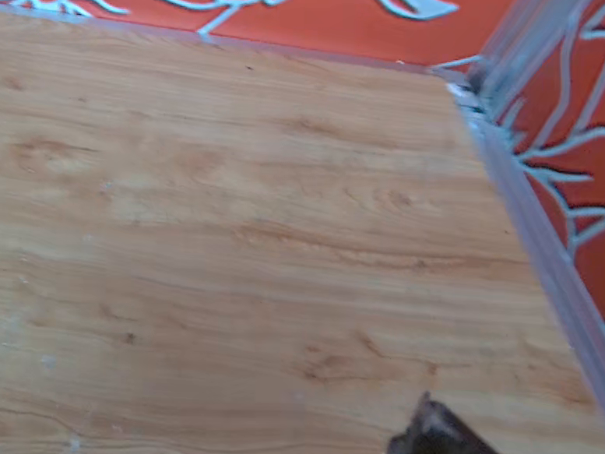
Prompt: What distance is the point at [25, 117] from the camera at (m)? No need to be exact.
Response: 0.35 meters.

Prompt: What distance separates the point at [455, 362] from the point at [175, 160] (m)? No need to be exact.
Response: 0.22 meters.

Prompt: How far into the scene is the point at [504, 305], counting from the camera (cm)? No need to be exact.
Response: 41 centimeters.

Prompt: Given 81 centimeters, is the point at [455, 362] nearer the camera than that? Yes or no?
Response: Yes.

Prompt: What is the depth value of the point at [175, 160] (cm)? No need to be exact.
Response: 38 centimeters.

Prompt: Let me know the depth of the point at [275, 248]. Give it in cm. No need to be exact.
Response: 37 centimeters.

